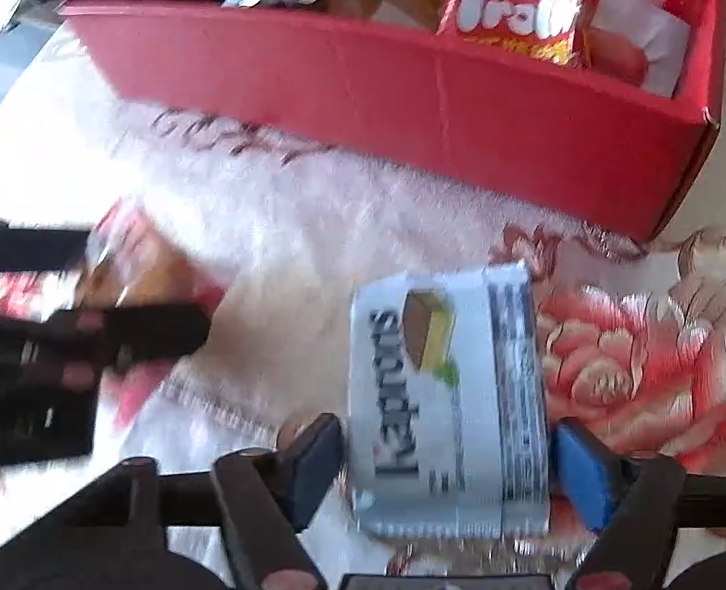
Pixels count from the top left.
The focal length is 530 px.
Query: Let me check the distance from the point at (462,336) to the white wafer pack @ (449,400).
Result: roughly 1.8cm
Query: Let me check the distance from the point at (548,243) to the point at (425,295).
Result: roughly 6.1cm
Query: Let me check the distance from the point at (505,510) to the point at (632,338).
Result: roughly 7.8cm
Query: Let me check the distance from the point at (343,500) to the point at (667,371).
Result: roughly 11.5cm
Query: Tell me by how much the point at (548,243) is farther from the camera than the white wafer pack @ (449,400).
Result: It's 4.7cm farther away.
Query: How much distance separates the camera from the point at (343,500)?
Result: 16.2cm from the camera.
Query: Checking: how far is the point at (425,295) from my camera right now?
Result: The camera is 14.9cm from the point at (425,295).
